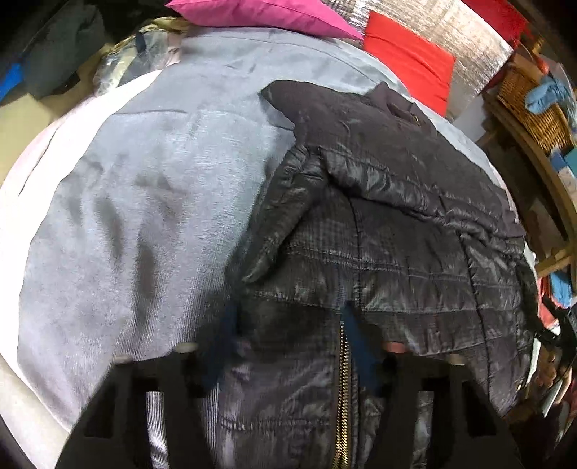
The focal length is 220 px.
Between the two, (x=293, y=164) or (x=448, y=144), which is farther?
(x=448, y=144)

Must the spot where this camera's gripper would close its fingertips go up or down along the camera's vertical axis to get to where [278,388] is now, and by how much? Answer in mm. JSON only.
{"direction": "down", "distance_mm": 46}

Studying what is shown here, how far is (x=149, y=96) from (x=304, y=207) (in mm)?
313

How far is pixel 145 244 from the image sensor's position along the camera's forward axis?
14.1cm

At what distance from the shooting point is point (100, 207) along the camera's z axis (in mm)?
144

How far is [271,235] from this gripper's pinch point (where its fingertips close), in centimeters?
4.4

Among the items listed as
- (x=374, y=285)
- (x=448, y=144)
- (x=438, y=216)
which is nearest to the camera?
(x=374, y=285)

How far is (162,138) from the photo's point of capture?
18.7 centimetres

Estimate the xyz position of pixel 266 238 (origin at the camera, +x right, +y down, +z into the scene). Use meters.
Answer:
(-0.013, -0.006, 0.136)

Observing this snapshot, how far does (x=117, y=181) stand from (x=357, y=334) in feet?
0.743

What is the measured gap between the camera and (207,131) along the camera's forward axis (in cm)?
19.9

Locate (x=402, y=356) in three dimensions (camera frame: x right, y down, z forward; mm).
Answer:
(42, 40, 67)

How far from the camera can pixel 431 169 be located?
203 millimetres

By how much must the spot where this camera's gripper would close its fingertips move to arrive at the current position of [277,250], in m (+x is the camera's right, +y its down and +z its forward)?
(-0.006, -0.033, 0.006)

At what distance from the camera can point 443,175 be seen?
21.0 centimetres

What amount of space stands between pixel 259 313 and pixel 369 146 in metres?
0.164

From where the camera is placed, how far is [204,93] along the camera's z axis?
0.243m

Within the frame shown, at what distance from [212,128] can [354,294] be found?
8.28 inches

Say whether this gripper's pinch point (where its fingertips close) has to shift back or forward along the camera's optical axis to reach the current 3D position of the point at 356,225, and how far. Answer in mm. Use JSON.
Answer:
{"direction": "forward", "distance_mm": 39}

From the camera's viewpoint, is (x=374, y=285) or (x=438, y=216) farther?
(x=438, y=216)

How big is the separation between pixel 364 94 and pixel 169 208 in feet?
1.324

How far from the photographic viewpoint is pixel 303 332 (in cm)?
12.4

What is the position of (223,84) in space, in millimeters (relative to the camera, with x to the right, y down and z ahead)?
(-101, -260, 271)

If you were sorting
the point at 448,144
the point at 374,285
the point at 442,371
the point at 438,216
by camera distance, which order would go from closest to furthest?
the point at 442,371 → the point at 374,285 → the point at 438,216 → the point at 448,144

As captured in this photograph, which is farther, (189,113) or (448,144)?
(448,144)

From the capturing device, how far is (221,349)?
0.269ft

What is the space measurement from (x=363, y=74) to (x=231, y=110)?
1.232 ft
